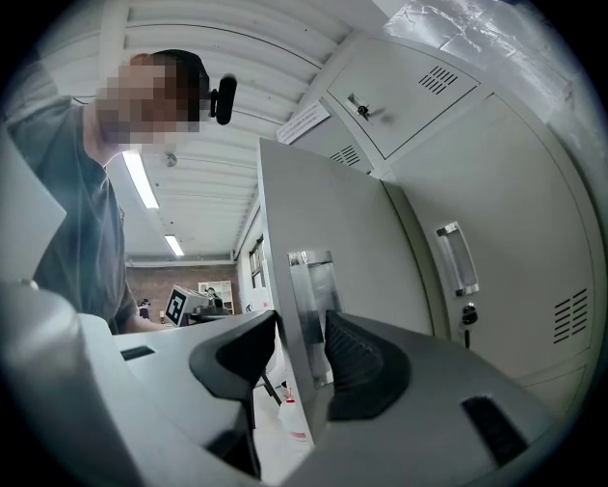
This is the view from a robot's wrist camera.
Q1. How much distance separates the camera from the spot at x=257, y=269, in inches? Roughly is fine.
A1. Approximately 148 inches.

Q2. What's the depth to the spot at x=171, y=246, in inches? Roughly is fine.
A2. It's 105 inches away.

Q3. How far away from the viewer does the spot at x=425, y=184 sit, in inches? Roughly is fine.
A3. It's 8 inches away.

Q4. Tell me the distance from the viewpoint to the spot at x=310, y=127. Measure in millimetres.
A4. Approximately 411 millimetres.

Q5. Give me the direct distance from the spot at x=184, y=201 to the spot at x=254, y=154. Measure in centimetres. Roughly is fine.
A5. The distance is about 152 centimetres.

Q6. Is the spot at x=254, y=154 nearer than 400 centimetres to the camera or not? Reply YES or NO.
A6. YES

